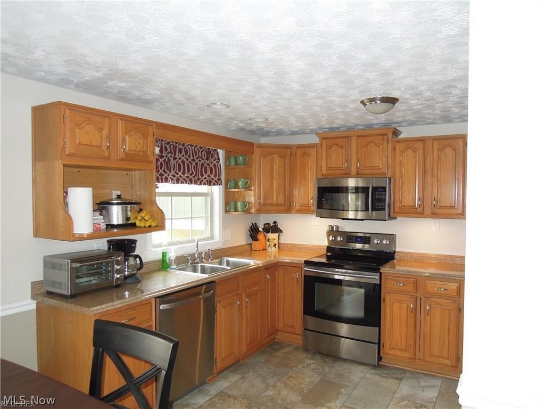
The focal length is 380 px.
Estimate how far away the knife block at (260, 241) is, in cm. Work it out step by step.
Edges: (260, 231), (260, 250)
True size ≈ 23.4 cm
Size in pixels = 250 - 231 = 19 px
Distance from the camera = focal length · true size / size in pixels = 380 · 23.4 / 19 = 468.0 cm
